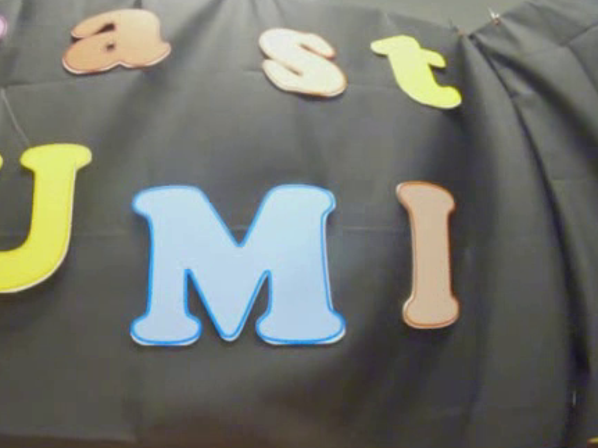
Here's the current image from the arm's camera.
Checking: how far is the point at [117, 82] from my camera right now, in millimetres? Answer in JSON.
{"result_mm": 922}

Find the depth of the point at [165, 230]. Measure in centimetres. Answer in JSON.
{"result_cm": 82}

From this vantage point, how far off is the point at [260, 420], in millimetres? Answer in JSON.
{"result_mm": 734}

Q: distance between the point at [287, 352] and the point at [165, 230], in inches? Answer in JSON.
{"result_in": 14}

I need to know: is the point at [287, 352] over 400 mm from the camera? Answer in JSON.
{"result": true}

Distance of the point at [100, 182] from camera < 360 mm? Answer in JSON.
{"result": false}

